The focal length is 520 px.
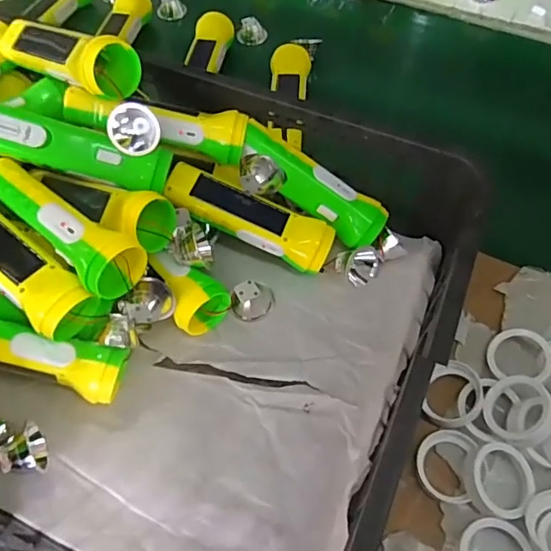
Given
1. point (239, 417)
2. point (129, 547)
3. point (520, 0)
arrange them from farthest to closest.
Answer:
point (520, 0) > point (239, 417) > point (129, 547)

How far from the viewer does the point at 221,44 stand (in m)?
0.65

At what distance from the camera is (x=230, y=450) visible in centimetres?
43.7

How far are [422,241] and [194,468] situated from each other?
11.54 inches

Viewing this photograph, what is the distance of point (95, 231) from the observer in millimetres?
404

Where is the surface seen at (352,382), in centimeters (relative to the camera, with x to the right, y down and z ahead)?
(6.7, 9.2, 45.6)

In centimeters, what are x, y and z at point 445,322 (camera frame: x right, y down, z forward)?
(11.5, 3.2, 35.1)

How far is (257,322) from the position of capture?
0.49m

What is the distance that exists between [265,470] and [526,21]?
66.0 centimetres

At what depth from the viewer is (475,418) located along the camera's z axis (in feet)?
1.42

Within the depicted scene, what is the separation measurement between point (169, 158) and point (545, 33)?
1.772ft

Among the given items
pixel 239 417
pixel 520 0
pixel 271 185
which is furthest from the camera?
pixel 520 0

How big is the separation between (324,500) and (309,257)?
202mm

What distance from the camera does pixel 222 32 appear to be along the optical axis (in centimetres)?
65.1

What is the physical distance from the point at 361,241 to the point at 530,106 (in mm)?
565

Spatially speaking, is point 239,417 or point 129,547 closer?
point 129,547

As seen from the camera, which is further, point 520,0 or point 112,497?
point 520,0

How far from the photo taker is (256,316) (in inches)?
19.63

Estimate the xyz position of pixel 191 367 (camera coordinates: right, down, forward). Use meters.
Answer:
(-0.074, 0.080, 0.472)

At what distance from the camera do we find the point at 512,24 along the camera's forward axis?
0.68 m

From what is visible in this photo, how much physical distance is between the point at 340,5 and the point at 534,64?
343 millimetres

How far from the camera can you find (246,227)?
47.9 cm
